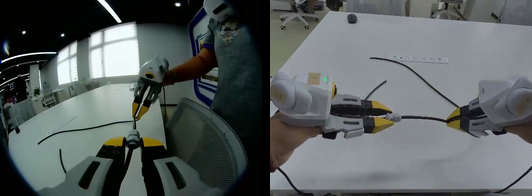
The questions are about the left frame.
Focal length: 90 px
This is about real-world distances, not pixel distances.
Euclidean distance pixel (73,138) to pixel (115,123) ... 0.246 meters
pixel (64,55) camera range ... 3.088 meters
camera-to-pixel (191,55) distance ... 1.873 meters
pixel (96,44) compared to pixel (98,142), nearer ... pixel (98,142)
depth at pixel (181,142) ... 0.252 meters
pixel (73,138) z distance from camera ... 0.316 meters
